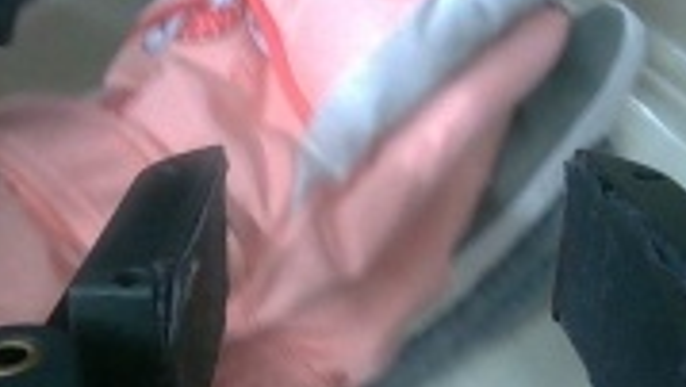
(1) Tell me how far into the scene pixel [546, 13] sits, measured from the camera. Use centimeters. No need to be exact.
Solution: Maybe 18 centimeters.
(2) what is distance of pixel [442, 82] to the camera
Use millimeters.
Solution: About 167 millimeters.
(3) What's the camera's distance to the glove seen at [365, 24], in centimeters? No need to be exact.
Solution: Its depth is about 16 centimeters.
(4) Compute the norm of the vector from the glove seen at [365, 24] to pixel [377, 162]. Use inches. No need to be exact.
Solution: I get 1 inch.
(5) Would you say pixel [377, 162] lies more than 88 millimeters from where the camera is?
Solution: Yes.
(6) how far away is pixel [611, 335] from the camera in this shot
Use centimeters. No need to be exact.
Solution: Close to 9 centimeters.
